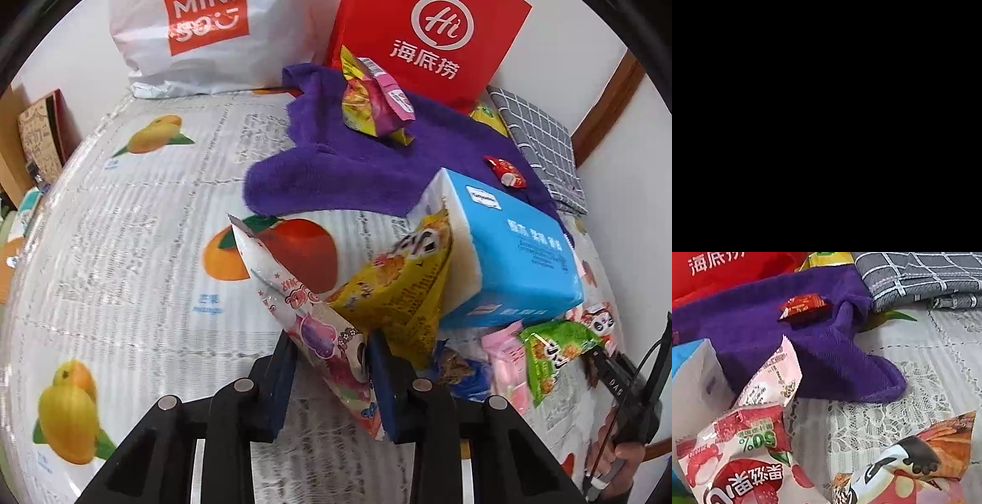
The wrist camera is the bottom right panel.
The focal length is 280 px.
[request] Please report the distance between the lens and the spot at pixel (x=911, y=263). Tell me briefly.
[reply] Somewhere near 302 mm.
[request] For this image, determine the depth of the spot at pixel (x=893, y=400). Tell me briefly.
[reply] Around 177 mm.
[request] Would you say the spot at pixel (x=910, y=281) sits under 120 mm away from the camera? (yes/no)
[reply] no
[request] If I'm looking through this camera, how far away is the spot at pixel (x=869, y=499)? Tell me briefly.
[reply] About 82 mm from the camera.
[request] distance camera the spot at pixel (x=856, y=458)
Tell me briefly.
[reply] About 147 mm.
